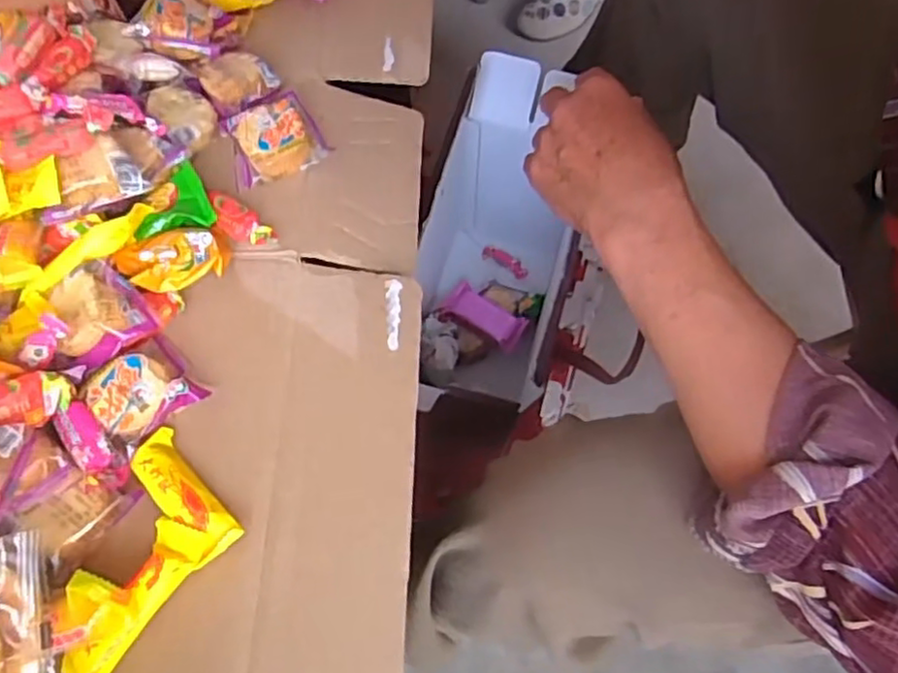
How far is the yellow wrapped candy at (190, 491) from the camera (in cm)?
31.7
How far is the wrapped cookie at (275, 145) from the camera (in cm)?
41.0
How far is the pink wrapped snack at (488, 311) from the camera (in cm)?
70.7
